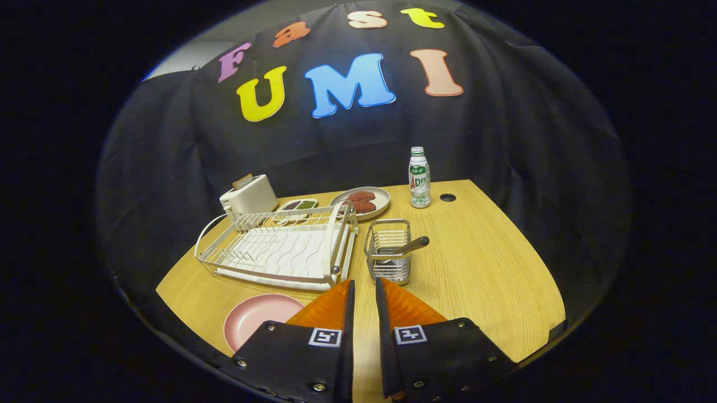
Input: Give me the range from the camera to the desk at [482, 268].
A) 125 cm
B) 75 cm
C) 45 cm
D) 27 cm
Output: D
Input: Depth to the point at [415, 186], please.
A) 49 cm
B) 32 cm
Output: A
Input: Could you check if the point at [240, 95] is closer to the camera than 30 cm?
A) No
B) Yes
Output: A
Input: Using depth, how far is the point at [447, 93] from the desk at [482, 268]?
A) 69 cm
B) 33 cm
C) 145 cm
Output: A
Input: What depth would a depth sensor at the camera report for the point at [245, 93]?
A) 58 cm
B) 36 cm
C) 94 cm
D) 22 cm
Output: A
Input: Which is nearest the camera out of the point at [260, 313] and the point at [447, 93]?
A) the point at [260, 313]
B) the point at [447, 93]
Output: A
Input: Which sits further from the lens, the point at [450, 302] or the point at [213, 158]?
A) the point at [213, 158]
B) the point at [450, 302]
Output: A
